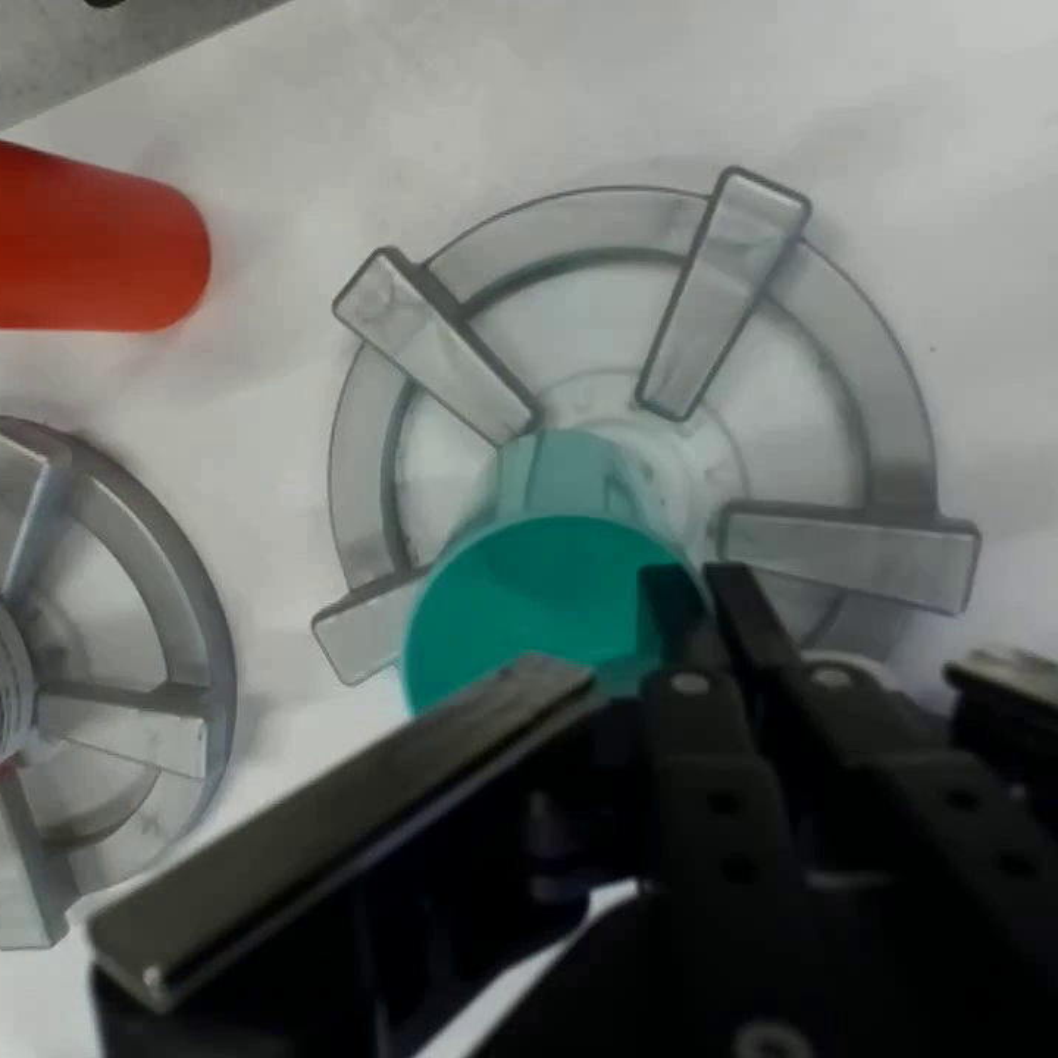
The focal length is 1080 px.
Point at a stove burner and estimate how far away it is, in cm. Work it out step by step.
Position in the image: (776, 435)
Endpoints: (332, 436), (922, 408)
Apparent span = sqrt((922 - 332)**2 + (436 - 408)**2) = 591 px
Actual span ~ 12.7 cm
Distance from the camera = focal length * actual span / apparent span = 1080 * 12.7 / 591 = 23.2 cm
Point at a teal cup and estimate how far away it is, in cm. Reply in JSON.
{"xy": [528, 592], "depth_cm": 20.1}
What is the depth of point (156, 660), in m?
0.269
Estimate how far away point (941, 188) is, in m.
0.219
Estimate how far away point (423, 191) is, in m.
0.240
